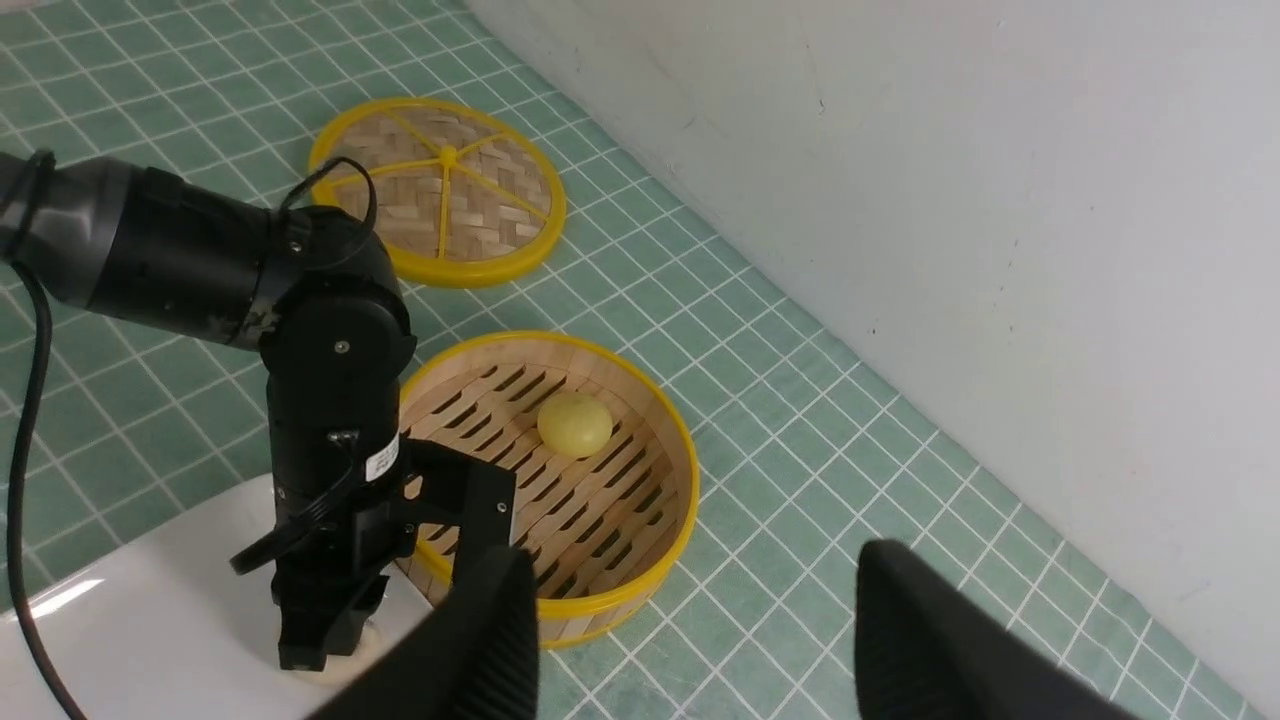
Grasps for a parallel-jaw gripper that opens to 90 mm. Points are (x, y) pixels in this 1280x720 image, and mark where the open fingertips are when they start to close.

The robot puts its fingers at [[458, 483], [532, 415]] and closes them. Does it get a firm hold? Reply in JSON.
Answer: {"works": false, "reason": "finger_hits_object"}

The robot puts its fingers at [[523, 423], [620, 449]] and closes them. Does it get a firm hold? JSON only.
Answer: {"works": true}

